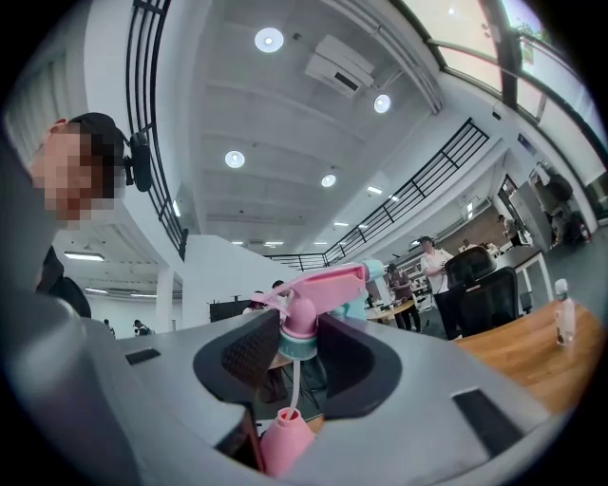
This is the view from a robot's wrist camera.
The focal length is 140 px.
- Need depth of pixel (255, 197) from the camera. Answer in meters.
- roughly 4.64 meters
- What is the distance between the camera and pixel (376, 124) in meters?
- roughly 3.14 meters
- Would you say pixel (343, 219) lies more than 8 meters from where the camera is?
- no
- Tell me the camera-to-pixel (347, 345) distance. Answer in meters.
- roughly 0.07 meters
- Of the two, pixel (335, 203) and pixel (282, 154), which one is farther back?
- pixel (335, 203)
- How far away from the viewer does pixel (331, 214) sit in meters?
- roughly 5.77 meters
